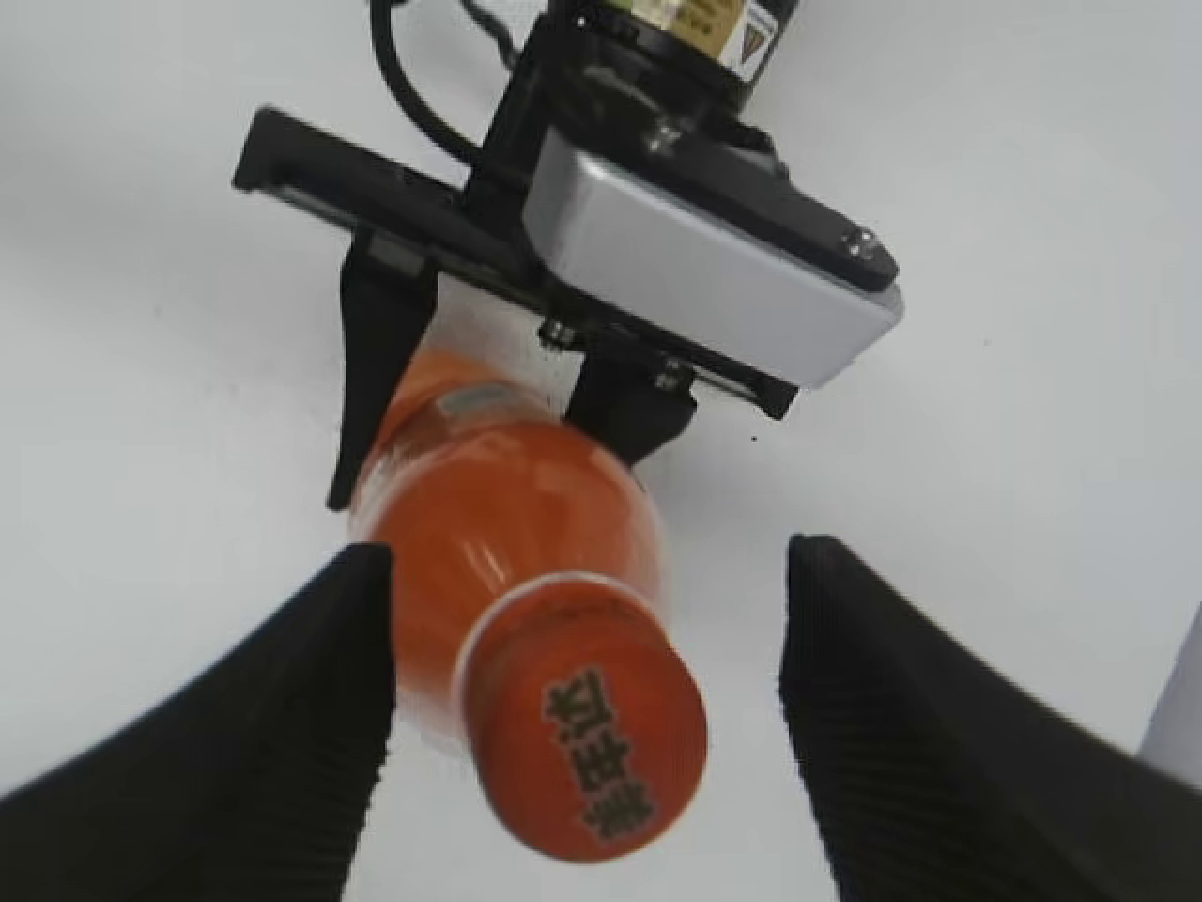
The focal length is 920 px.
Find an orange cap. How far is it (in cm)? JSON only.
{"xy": [583, 703], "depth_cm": 10.7}
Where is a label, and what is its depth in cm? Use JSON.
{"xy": [737, 32], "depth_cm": 20.5}
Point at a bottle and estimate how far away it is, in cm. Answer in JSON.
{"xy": [536, 656], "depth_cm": 10.8}
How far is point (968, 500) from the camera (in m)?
0.397
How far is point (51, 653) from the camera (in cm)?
30.8
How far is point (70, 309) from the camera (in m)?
0.296
